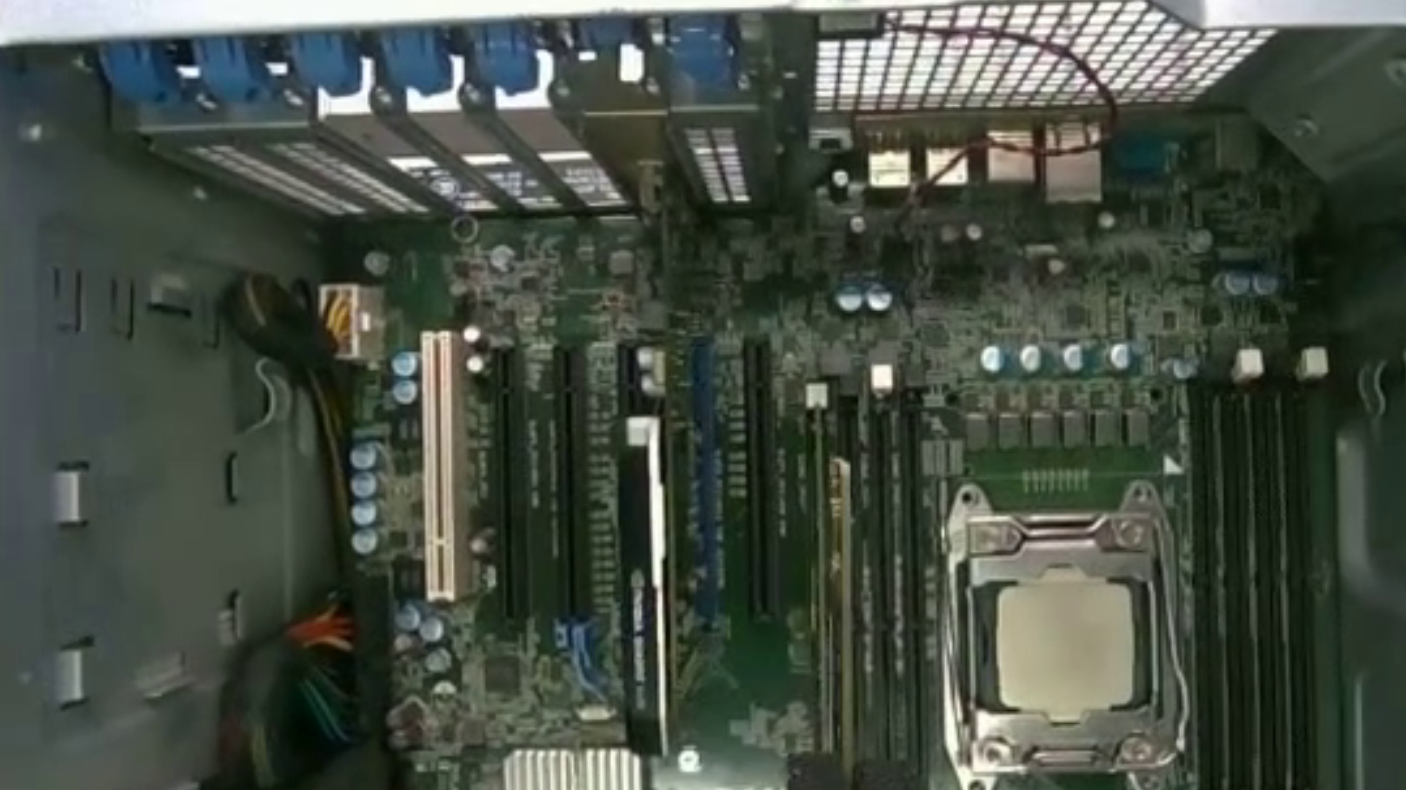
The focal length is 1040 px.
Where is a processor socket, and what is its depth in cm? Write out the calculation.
Pixel: (1062, 655)
Endpoints: (1058, 513), (1069, 774)
Size in pixels = √((1069 − 1058)² + (774 − 513)²) = 261 px
Physical size ≈ 8.4 cm
Depth = focal length × physical size / size in pixels = 1040 × 8.4 / 261 = 33.5 cm
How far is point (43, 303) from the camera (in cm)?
21.3
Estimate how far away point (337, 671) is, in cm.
31.4
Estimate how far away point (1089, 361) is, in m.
0.34
